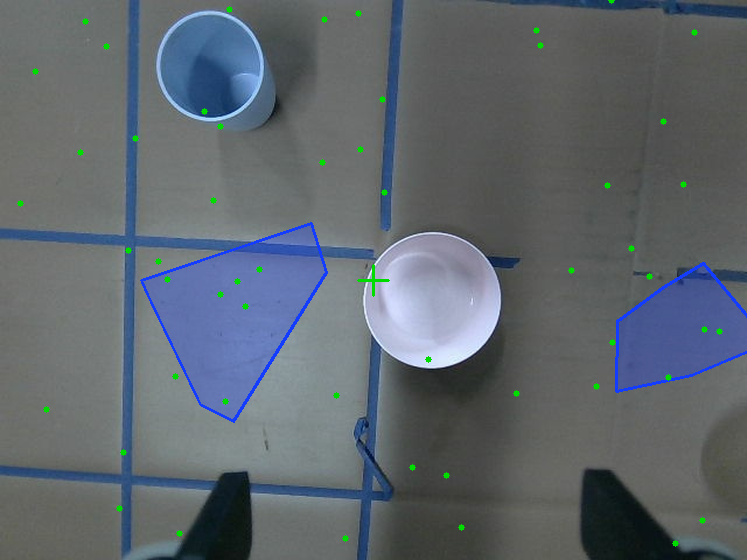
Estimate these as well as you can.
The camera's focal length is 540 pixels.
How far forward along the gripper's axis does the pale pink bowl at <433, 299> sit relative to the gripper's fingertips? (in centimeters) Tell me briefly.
About 35.3 cm, forward only.

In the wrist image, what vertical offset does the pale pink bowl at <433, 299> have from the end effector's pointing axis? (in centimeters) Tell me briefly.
0.4 cm up.

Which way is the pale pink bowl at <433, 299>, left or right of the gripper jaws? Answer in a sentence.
Pretty sure it's right.

